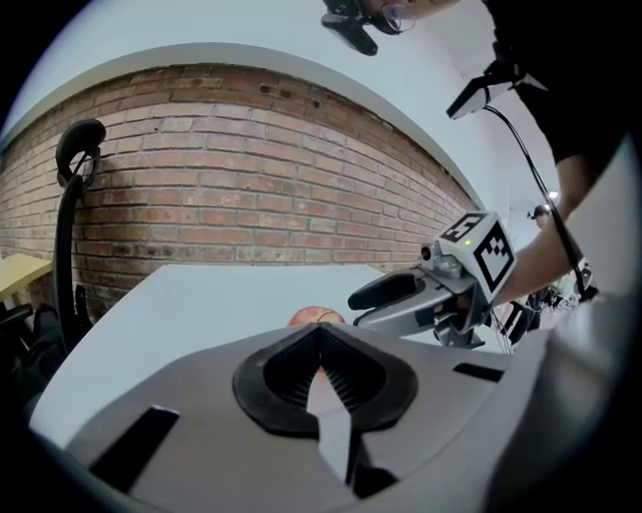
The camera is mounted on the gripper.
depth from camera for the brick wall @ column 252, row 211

Depth: 0.449 metres.

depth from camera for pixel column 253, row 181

Depth: 0.426 metres.

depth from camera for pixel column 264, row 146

Depth: 0.408 metres.

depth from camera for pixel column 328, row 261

Depth: 0.610 metres.

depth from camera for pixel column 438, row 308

Depth: 0.117 metres.

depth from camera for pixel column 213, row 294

Depth: 0.297 metres.

